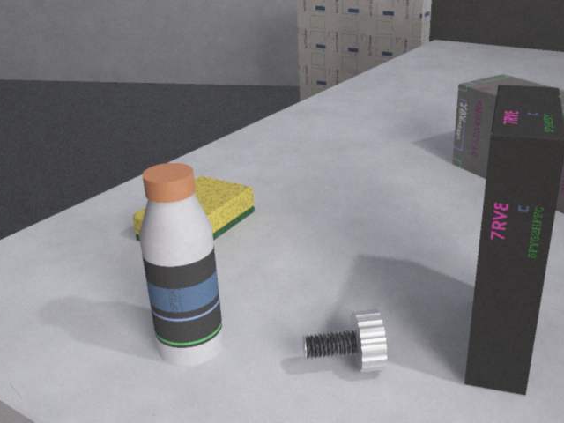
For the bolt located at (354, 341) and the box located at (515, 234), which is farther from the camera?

the bolt

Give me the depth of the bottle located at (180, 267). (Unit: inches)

~15.3 in

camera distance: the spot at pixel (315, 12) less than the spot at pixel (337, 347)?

no

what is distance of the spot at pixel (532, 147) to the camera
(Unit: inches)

~12.4 in

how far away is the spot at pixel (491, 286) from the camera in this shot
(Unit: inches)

~14.0 in

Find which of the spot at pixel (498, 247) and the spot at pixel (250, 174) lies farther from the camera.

the spot at pixel (250, 174)

